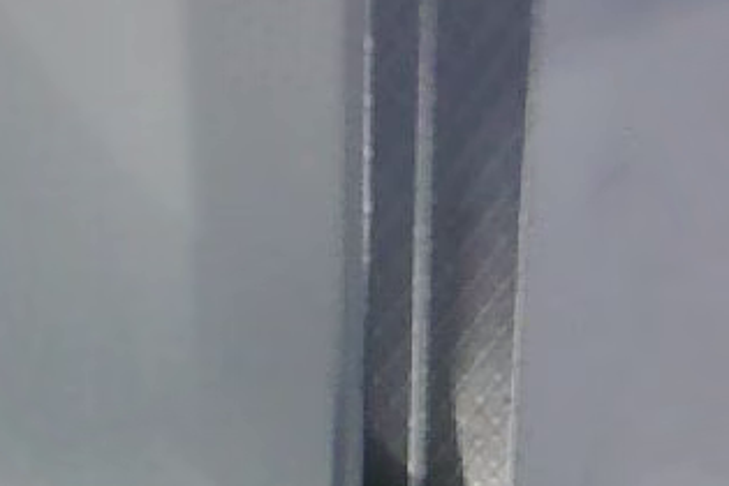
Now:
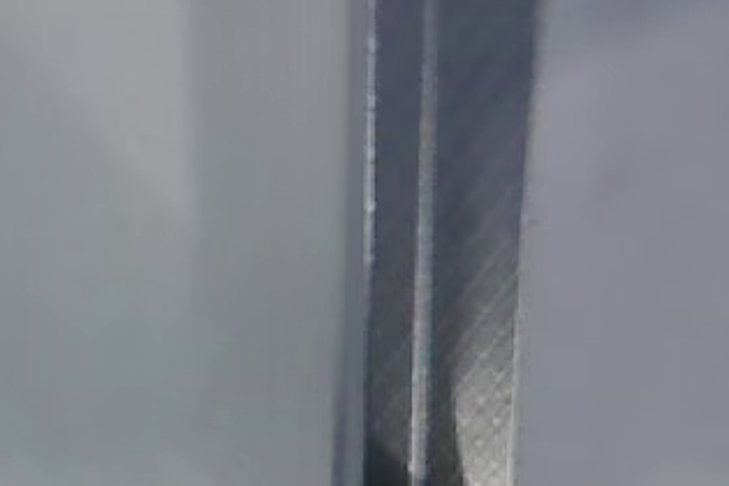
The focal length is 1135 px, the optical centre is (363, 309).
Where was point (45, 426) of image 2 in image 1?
[43, 425]
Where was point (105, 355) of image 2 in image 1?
[103, 354]
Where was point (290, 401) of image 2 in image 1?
[287, 400]
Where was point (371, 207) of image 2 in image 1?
[368, 207]
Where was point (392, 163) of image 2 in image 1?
[388, 164]
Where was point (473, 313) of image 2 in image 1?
[469, 314]
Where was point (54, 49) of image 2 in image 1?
[51, 51]
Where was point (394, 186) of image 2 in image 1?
[390, 187]
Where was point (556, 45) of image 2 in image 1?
[553, 46]
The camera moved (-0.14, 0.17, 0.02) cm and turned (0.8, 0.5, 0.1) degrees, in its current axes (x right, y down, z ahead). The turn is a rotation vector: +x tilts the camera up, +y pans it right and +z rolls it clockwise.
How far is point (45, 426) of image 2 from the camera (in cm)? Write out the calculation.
Same point in image 1: (43, 425)
Lens distortion: small
Without the rotation = (43, 425) rotated by (-0.8, -0.5, -0.1) degrees = (32, 442)
Disparity in y = 442 - 426 = 16 px
Pixels from centre = 442 - 309 = 133 px
Depth = (focal length * move down - pixels from centre * move ahead) / disparity = (1135 * 0.17 - 133 * 0.02) / 16 = (192.95 - 2.66) / 16 = 190.29 / 16 = 11.9 cm
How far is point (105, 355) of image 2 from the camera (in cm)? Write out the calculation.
Same point in image 1: (103, 354)
Lens distortion: small
Without the rotation = (103, 354) rotated by (-0.8, -0.5, -0.1) degrees = (92, 370)
Disparity in y = 370 - 355 = 15 px
Pixels from centre = 370 - 309 = 61 px
Depth = (focal length * move down - pixels from centre * move ahead) / disparity = (1135 * 0.17 - 61 * 0.02) / 15 = (192.95 - 1.22) / 15 = 191.73 / 15 = 12.8 cm
